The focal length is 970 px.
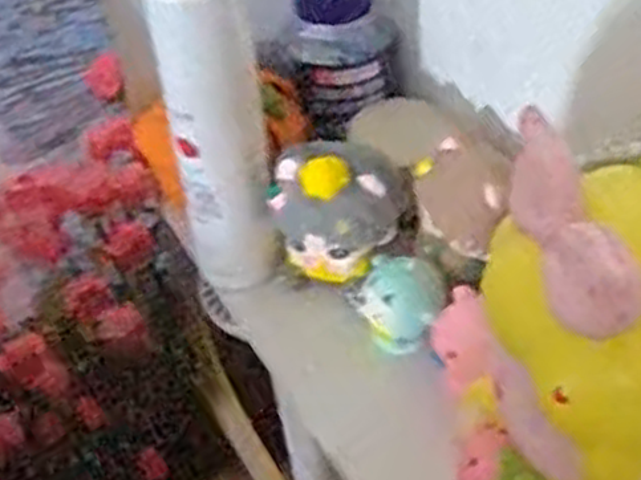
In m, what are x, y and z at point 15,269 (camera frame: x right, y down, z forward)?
(-0.172, 0.016, 0.571)

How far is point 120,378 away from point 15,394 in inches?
2.57

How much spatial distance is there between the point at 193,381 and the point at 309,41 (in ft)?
0.85

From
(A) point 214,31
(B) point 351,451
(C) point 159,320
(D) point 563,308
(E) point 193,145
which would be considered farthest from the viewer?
(C) point 159,320

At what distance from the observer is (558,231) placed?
294mm

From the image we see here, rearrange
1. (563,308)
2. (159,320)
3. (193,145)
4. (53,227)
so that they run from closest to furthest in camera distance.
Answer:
(563,308) → (193,145) → (53,227) → (159,320)

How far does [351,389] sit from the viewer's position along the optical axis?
0.52 m

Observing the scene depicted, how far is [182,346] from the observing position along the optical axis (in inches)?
26.05

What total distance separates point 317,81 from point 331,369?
0.535 feet

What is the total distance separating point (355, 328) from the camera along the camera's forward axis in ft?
1.73

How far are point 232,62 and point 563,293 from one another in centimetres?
21.1

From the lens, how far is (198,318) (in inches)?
25.82

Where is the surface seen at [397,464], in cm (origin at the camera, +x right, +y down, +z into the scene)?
(4.0, 11.6, 50.8)

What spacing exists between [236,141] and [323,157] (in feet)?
0.14

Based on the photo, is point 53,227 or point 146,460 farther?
point 146,460

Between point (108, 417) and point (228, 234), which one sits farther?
point (108, 417)

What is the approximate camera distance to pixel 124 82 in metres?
0.54

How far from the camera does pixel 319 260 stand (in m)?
0.51

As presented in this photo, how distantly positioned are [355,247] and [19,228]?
195 millimetres

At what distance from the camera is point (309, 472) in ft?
1.75

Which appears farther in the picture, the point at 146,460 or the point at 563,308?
the point at 146,460

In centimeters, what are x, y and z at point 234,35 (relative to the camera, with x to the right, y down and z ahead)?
(-3.8, -8.9, 42.0)

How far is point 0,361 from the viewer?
0.60 m
